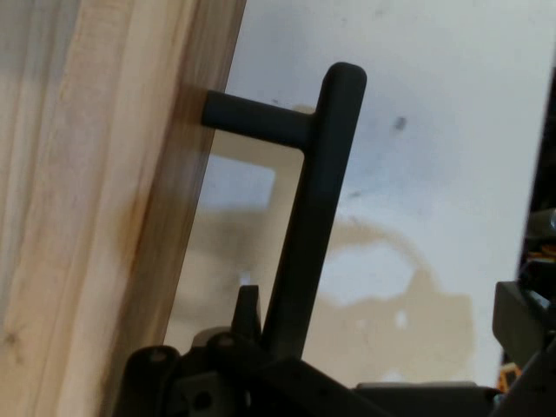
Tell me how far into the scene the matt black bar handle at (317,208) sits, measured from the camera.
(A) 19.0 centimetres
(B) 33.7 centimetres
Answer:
A
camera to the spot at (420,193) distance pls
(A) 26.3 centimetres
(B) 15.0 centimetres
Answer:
A
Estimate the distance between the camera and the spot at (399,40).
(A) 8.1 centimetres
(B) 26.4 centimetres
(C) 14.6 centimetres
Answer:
B
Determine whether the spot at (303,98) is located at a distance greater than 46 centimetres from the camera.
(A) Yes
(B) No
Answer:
B
